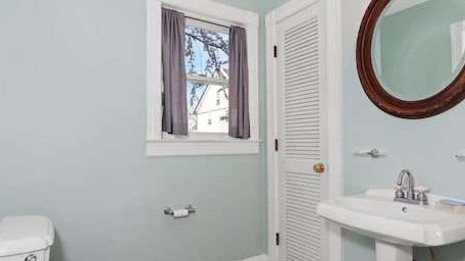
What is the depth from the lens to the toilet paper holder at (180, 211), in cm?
223.0
